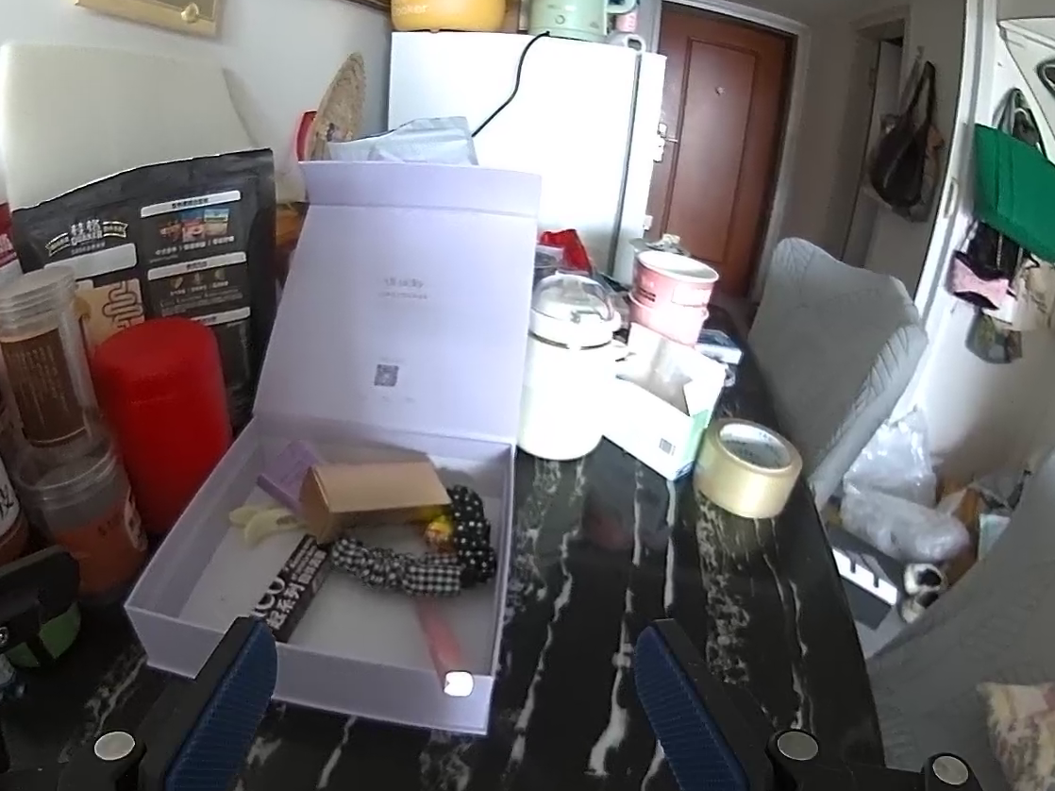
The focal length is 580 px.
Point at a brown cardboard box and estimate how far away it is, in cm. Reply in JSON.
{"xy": [339, 494], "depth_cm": 38.5}
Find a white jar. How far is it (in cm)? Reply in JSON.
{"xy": [570, 349], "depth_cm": 47.6}
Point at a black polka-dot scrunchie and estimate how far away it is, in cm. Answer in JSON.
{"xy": [433, 575], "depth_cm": 38.0}
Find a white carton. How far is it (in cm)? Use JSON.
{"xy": [664, 392], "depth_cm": 53.4}
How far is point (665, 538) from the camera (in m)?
0.47
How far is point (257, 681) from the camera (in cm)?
10.4
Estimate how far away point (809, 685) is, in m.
0.34
